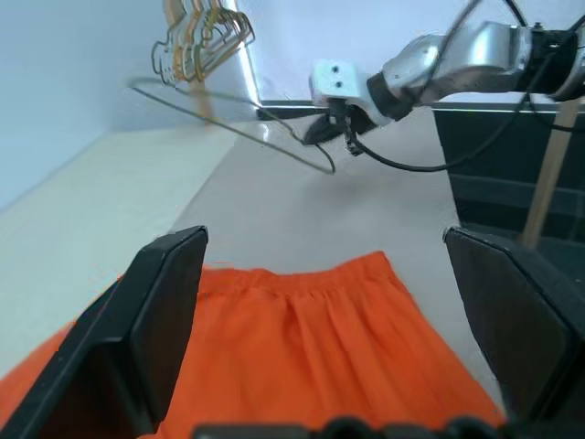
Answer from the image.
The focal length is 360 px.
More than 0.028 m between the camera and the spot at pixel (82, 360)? Yes.
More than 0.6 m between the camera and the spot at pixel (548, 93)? No.
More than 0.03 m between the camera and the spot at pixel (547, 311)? Yes.
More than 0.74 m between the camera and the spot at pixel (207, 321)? No.
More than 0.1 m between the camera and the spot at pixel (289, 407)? Yes.
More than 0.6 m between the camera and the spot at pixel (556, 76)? No.
